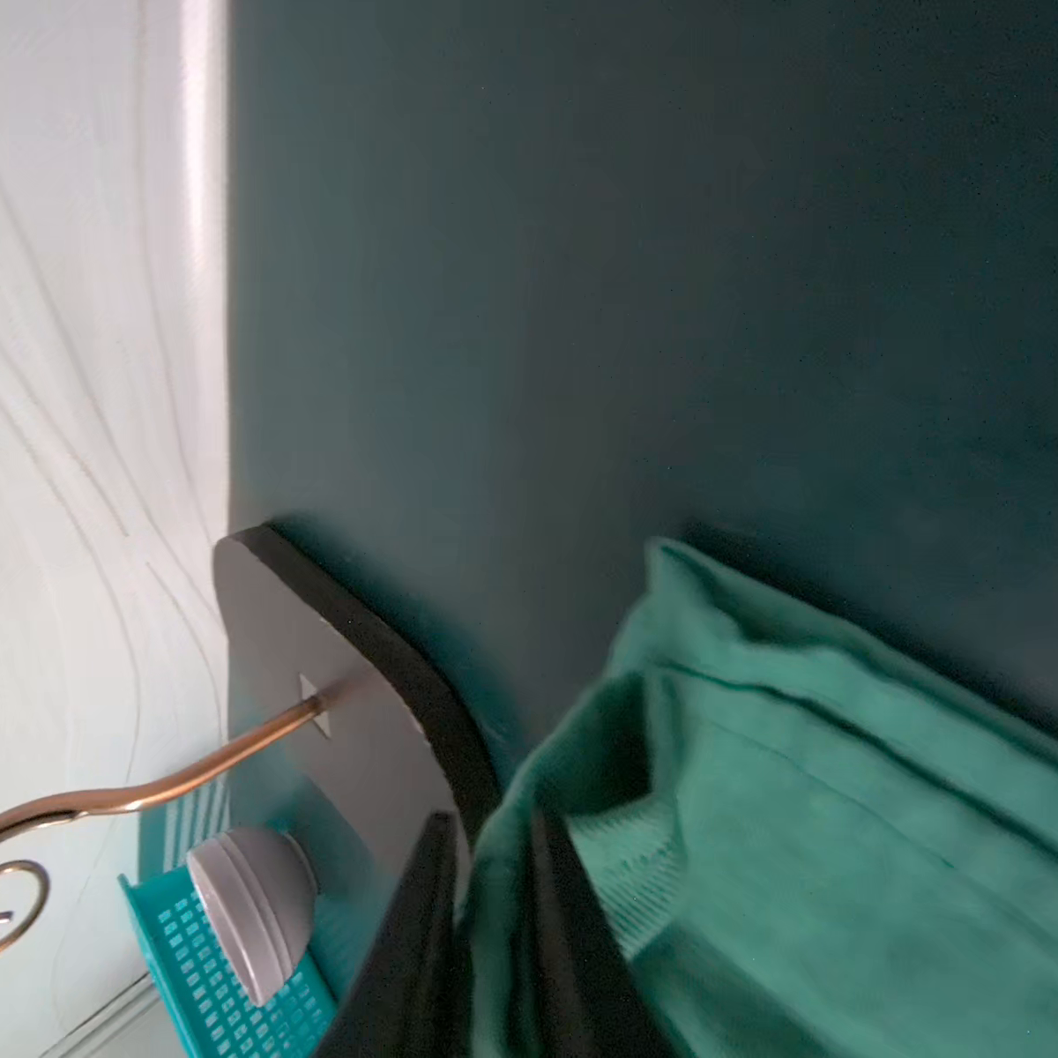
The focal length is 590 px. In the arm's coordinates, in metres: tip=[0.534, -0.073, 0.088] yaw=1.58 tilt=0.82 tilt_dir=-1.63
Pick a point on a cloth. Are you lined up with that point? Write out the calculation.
Cloth: pixel (875, 875)
Going straight down, the gripper lands at: (670, 683)
Gap right in the image ≈ 0.045 m
Gap up in the image ≈ -0.023 m
Image right, in the arm's axes = (cos(yaw), sin(yaw)) = (cos(1.58), sin(1.58)) = (-0.009, 1.000)
Image up, in the arm's axes = (-sin(yaw), cos(yaw)) = (-1.000, -0.009)
Move = gap right · image right + gap up · image up = 0.045 · (-0.009, 1.000) + (-0.023) · (-1.000, -0.009) = (0.023, 0.045) m
Target = tip + move = (0.534, -0.073) + (0.023, 0.045) = (0.557, -0.028) m
Distance to move = √(0.023² + 0.045²) = 0.051 m
Lined up (within 0.02 m)? 0.051 ≥ 0.02, so no
